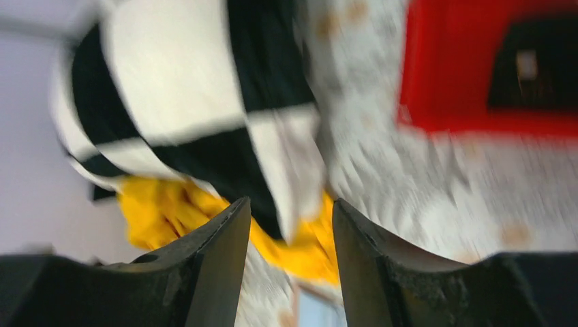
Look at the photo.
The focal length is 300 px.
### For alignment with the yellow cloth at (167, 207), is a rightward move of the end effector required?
Nope.

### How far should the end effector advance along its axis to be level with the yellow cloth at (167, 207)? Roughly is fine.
About 20 centimeters along the axis.

